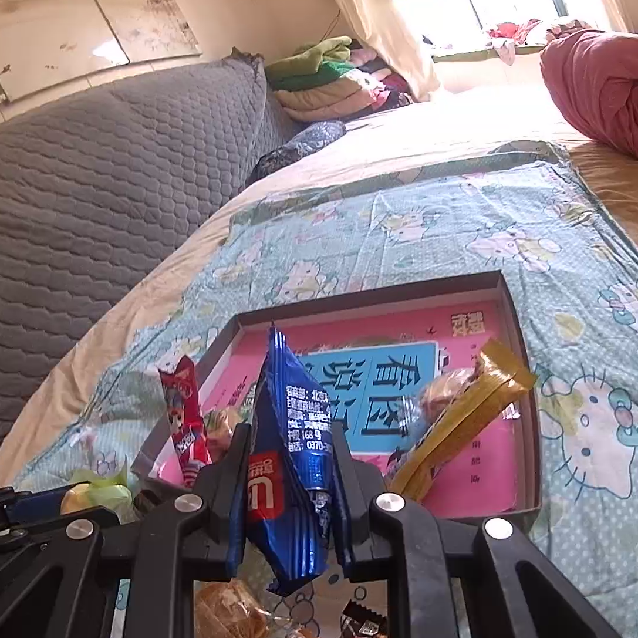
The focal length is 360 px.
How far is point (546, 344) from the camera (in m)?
0.24
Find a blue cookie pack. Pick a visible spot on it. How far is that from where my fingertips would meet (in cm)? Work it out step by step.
Where the fingertips would meet: at (293, 441), depth ≈ 12.9 cm
Blue cookie pack: at (293, 450), depth ≈ 8.3 cm
Ahead = object depth - fingertip depth = 8.3 - 12.9 = -4.6 cm
Right of the fingertips ≈ 0.0 cm
Down from the fingertips ≈ -1.1 cm
Total distance = √(ahead² + right² + down²) = √((-4.6)² + 0.0² + (-1.1)²) = 4.7 cm
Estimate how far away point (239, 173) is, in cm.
120.3
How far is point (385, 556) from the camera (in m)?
0.06
